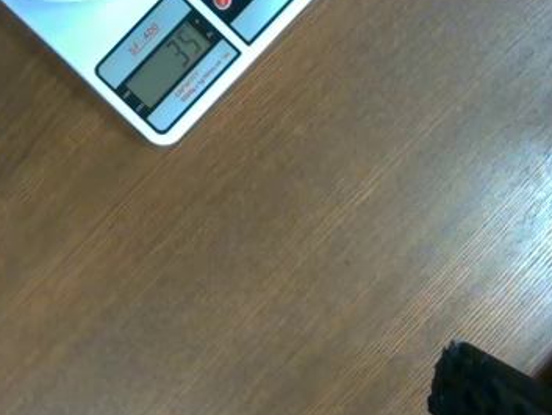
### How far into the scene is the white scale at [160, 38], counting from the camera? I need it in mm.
295 mm.

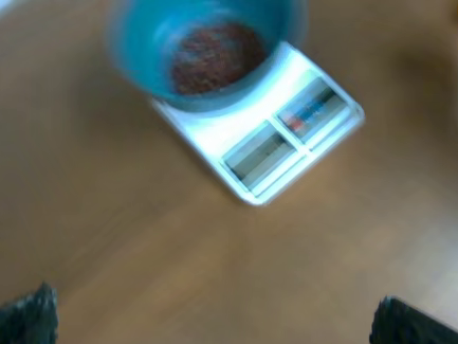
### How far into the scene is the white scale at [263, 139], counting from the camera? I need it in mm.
348 mm.

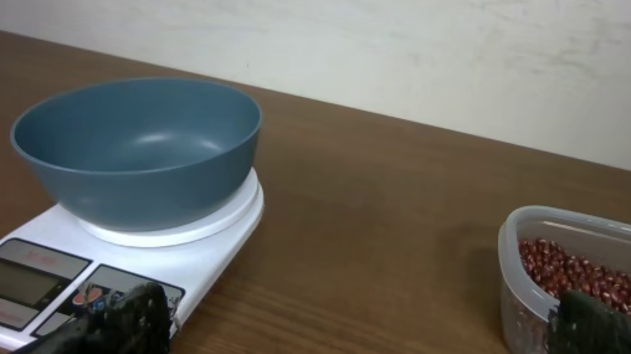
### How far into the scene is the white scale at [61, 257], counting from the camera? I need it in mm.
282 mm.

